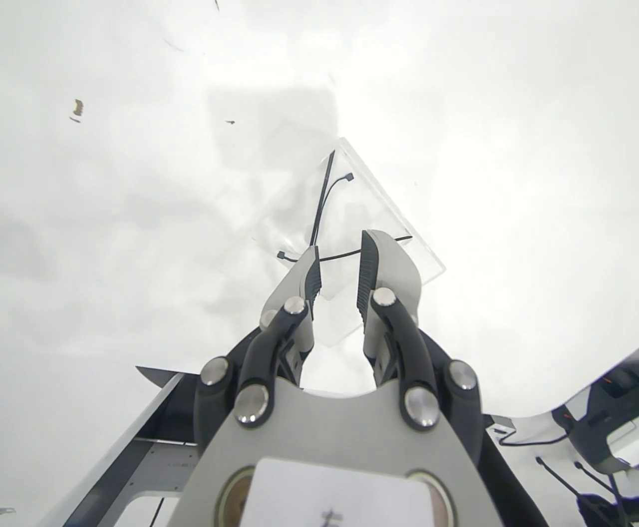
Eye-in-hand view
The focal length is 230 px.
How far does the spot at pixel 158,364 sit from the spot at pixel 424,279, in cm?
Around 25.9 cm.
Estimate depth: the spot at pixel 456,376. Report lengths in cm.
Around 6.8 cm.
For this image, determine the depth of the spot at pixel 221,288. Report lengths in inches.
Around 7.0 in.
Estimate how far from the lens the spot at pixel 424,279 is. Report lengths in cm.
Around 18.5 cm.
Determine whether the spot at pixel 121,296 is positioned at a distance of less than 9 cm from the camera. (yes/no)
No.
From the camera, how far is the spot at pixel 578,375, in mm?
Around 264 mm.
